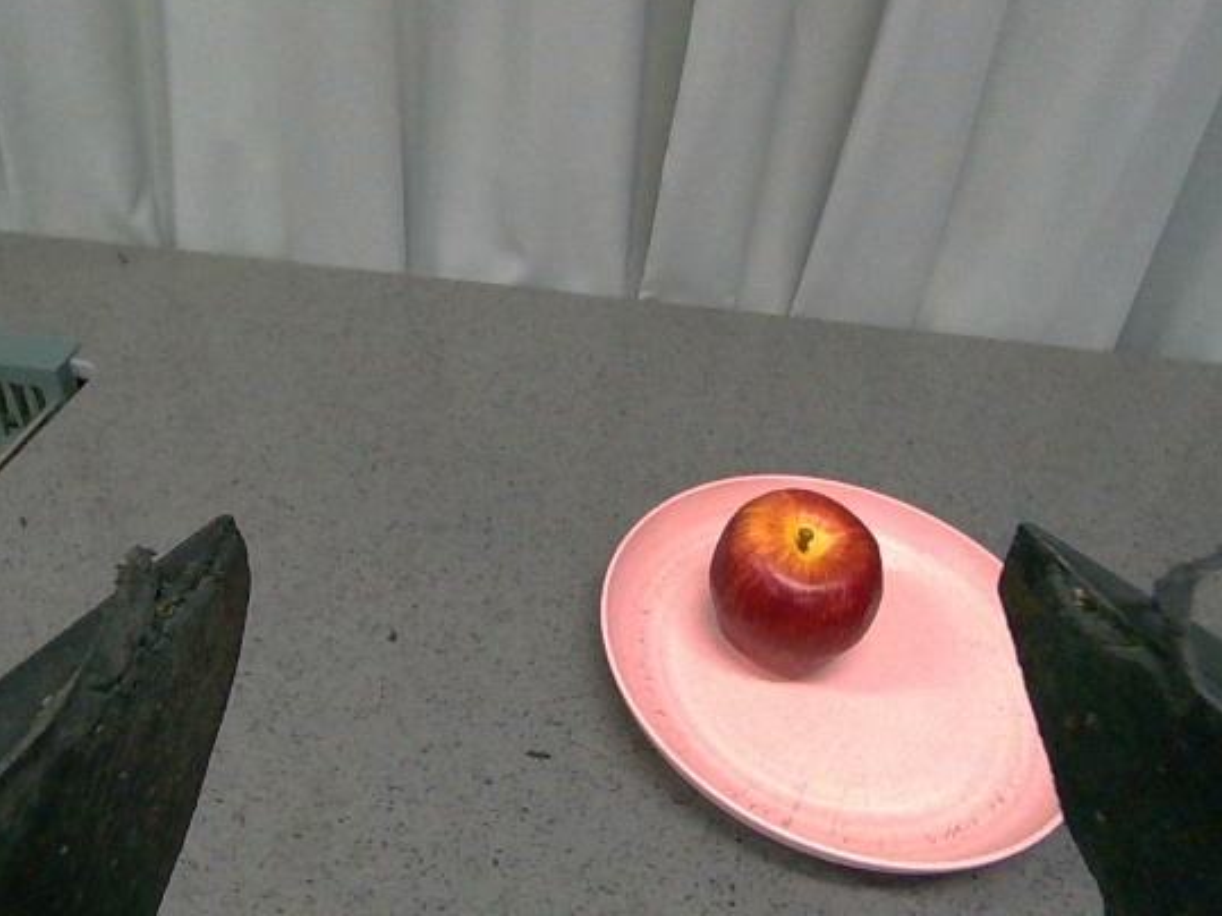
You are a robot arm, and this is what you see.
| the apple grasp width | 3 inches |
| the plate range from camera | 16 inches |
